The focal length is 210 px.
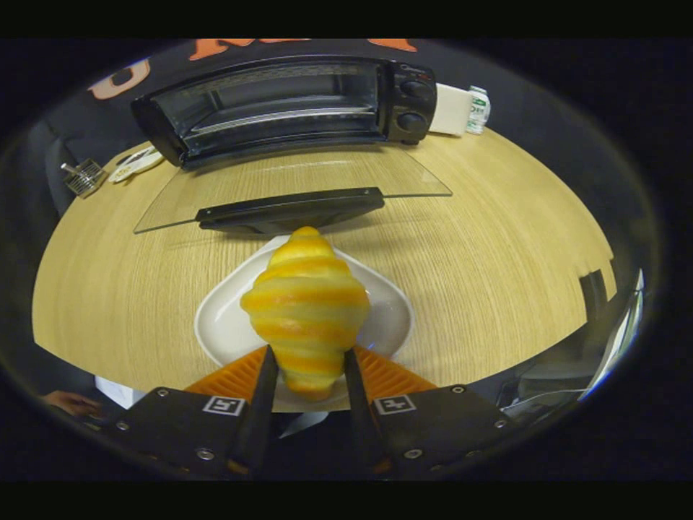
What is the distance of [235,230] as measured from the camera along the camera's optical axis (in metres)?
0.178

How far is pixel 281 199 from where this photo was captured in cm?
16.9

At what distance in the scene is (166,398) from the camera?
4.3 centimetres

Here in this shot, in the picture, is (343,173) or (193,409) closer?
(193,409)

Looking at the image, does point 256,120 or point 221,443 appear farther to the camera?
point 256,120

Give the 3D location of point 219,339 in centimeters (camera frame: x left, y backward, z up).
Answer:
(10.2, -13.5, -6.6)

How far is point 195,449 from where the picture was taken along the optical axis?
28mm

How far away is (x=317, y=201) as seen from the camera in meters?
0.171

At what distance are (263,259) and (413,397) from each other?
0.163 m

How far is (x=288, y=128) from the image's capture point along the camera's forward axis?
25.7cm

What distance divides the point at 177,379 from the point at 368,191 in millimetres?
247

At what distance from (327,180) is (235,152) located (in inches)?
5.91

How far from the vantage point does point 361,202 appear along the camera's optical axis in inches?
7.08

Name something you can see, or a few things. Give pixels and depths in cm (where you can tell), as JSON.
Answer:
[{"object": "black toaster oven", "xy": [284, 104]}, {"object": "white box", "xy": [460, 109]}, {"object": "white plate", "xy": [222, 321], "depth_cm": 14.4}, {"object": "small white dish", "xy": [136, 162], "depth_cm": 25.1}, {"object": "round wooden table", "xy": [478, 267]}]

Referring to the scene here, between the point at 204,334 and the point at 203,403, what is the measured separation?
0.327 feet

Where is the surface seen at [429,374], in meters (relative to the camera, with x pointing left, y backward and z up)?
(-0.092, -0.158, -0.099)

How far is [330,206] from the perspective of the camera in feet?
0.584

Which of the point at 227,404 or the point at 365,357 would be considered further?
the point at 365,357
